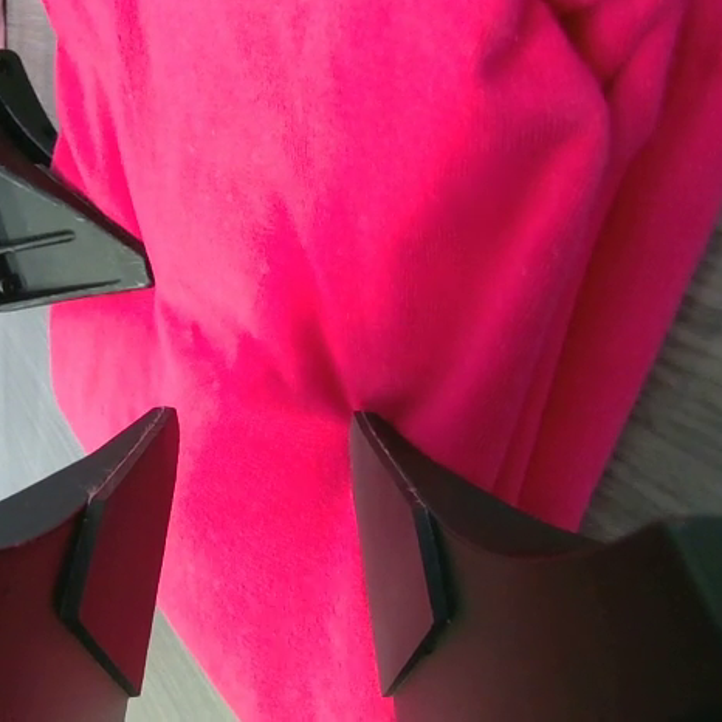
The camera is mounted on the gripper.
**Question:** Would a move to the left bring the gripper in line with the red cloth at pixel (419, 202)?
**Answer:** No.

